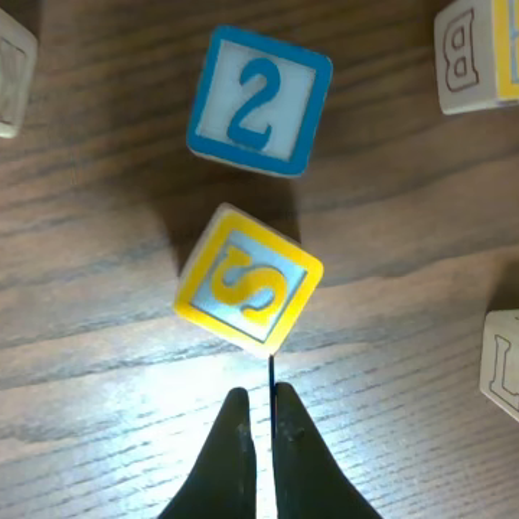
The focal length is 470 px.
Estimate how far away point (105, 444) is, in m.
0.155
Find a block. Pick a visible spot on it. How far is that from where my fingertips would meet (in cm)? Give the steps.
Where the fingertips would meet: at (249, 429), depth: about 9.5 cm
Block: at (265, 78), depth: about 11.1 cm
Ahead = object depth - fingertip depth = 11.1 - 9.5 = 1.6 cm
Right of the fingertips: about 0.4 cm
Down from the fingertips: about -7.7 cm
Distance = sqrt(ahead^2 + right^2 + down^2) = sqrt(1.6^2 + 0.4^2 + (-7.7)^2) = 7.9 cm
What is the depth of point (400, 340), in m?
0.158
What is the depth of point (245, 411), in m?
0.081
